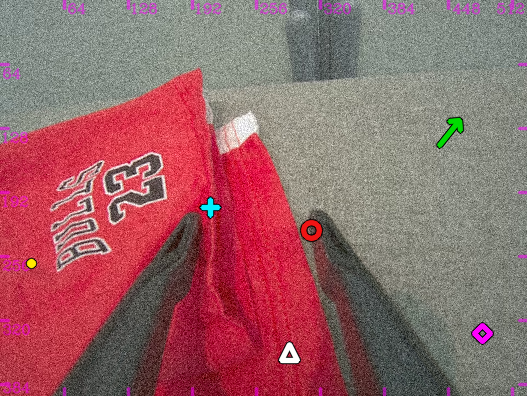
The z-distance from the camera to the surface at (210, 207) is 11.3 centimetres.
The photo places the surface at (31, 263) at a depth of 11.8 centimetres.
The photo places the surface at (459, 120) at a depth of 12.6 centimetres.
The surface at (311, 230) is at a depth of 10.3 centimetres.
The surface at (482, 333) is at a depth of 8.4 centimetres.
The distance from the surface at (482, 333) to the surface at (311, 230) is 5.9 centimetres.
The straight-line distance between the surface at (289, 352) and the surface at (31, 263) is 12.3 centimetres.
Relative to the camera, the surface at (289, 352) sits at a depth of 8.4 centimetres.
